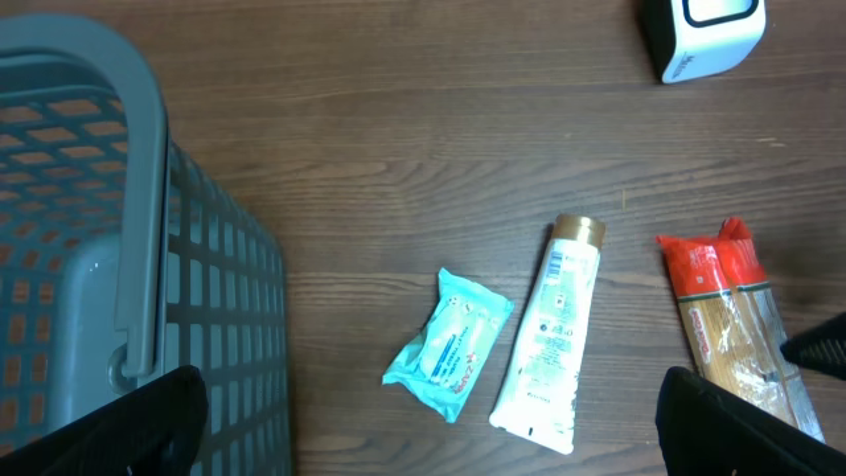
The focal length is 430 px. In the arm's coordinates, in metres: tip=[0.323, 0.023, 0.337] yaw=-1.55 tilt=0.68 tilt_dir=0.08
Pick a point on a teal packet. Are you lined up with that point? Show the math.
Teal packet: at (436, 365)
Where the gripper would land if lowered straight down: (438, 350)
Gap right in the picture ~ -0.001 m
Gap up in the picture ~ -0.013 m
Picture right, in the arm's axes = (cos(yaw), sin(yaw)) = (cos(-1.55), sin(-1.55)) = (0.021, -1.000)
Picture up, in the arm's axes = (-sin(yaw), cos(yaw)) = (1.000, 0.021)
Move = gap right * picture right + gap up * picture up = -0.001 * (0.021, -1.000) + (-0.013) * (1.000, 0.021) = (-0.013, 0.001) m
Target = tip + move = (0.323, 0.023) + (-0.013, 0.001) = (0.310, 0.024) m
Distance to move = sqrt((-0.013)**2 + 0.001**2) = 0.013 m
Lined up (within 0.02 m)? 0.013 < 0.02, so yes
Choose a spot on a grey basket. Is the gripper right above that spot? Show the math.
Grey basket: at (142, 271)
Where the gripper would land if lowered straight down: (438, 350)
Gap right in the picture ~ -0.116 m
Gap up in the picture ~ 0.035 m
Picture right, in the arm's axes = (cos(yaw), sin(yaw)) = (cos(-1.55), sin(-1.55)) = (0.021, -1.000)
Picture up, in the arm's axes = (-sin(yaw), cos(yaw)) = (1.000, 0.021)
Move = gap right * picture right + gap up * picture up = -0.116 * (0.021, -1.000) + 0.035 * (1.000, 0.021) = (0.033, 0.117) m
Target = tip + move = (0.323, 0.023) + (0.033, 0.117) = (0.356, 0.140) m
Distance to move = sqrt(0.033**2 + 0.117**2) = 0.122 m
Lined up (within 0.02 m)? 0.122 >= 0.02, so no
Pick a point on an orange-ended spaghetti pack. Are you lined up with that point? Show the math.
Orange-ended spaghetti pack: at (718, 277)
Where the gripper would land if lowered straight down: (438, 350)
Gap right in the picture ~ 0.255 m
Gap up in the picture ~ 0.069 m
Picture right, in the arm's axes = (cos(yaw), sin(yaw)) = (cos(-1.55), sin(-1.55)) = (0.021, -1.000)
Picture up, in the arm's axes = (-sin(yaw), cos(yaw)) = (1.000, 0.021)
Move = gap right * picture right + gap up * picture up = 0.255 * (0.021, -1.000) + 0.069 * (1.000, 0.021) = (0.074, -0.254) m
Target = tip + move = (0.323, 0.023) + (0.074, -0.254) = (0.397, -0.231) m
Distance to move = sqrt(0.074**2 + (-0.254)**2) = 0.265 m
Lined up (within 0.02 m)? 0.265 >= 0.02, so no
